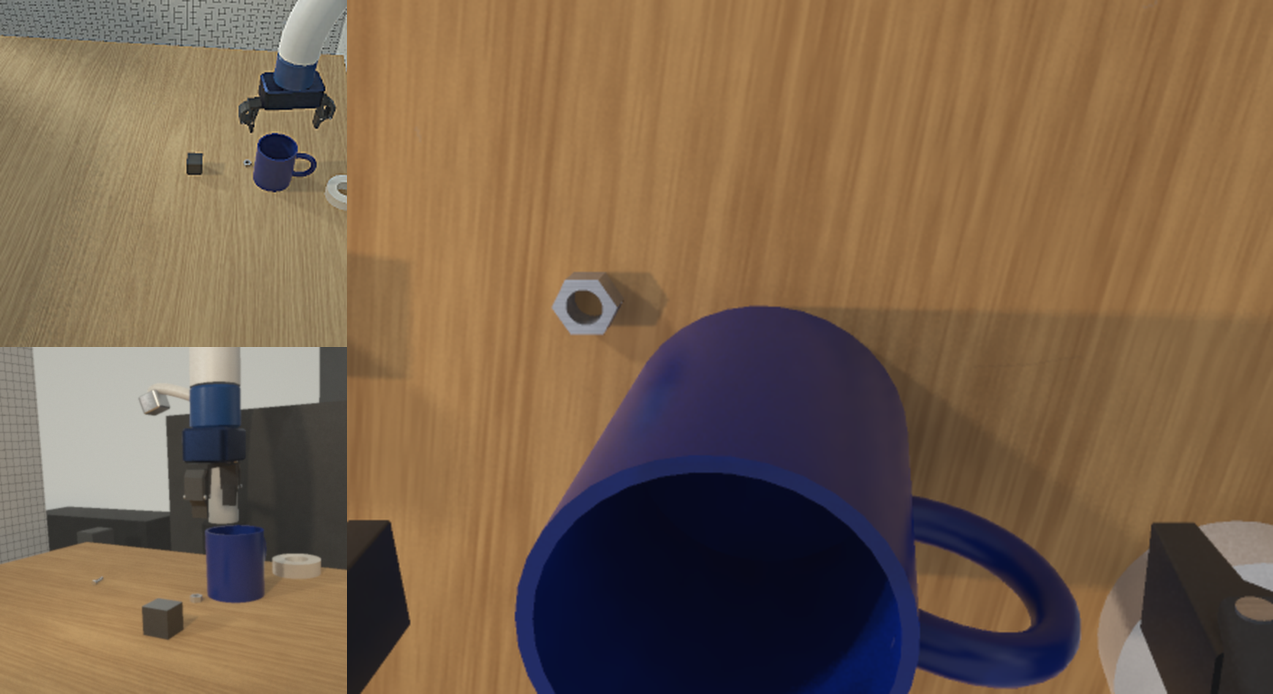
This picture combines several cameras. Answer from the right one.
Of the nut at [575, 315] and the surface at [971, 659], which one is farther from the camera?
The nut at [575, 315].
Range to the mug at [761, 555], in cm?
24.9cm.
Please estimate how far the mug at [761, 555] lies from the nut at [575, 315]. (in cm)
7.4cm.
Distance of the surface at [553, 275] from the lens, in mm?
232mm.
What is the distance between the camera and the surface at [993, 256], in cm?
22.3cm.
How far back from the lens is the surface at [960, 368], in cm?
23.3cm.
